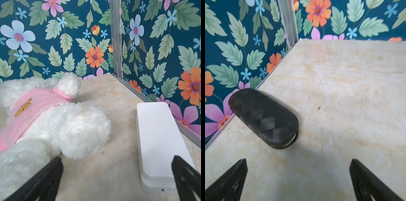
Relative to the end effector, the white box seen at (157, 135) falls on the right.
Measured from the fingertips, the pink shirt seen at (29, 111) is 164 mm away.
